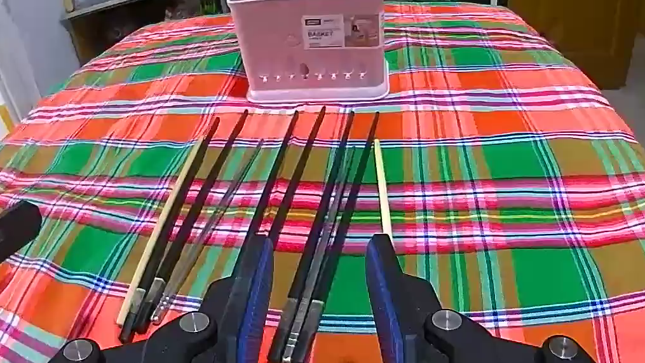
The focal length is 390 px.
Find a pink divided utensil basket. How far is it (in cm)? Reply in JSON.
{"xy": [306, 7], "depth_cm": 33.7}
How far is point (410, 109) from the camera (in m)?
0.355
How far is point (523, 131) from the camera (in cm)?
30.1
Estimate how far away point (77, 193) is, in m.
0.309
